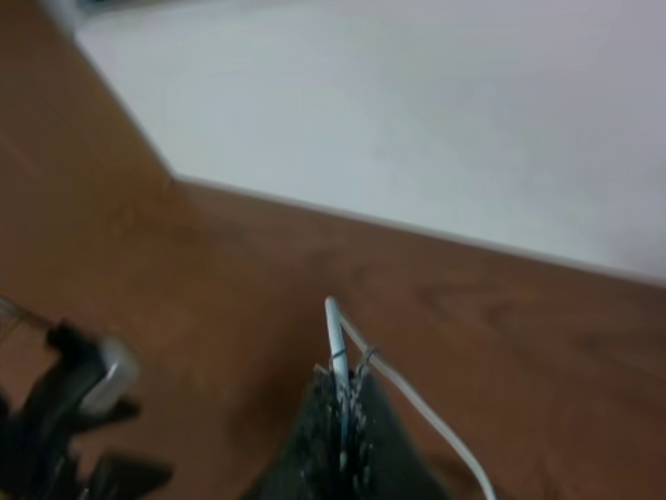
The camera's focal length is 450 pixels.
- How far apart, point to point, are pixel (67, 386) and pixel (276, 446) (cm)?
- 27.2cm.
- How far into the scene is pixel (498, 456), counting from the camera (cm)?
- 44.6cm.
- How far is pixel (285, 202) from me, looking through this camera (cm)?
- 85.8cm.
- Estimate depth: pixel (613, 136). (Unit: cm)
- 41.0cm.
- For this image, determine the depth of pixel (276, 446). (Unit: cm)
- 53.3cm.
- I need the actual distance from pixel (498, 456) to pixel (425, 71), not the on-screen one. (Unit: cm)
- 40.1cm.
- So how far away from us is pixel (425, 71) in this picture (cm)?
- 47.3cm.
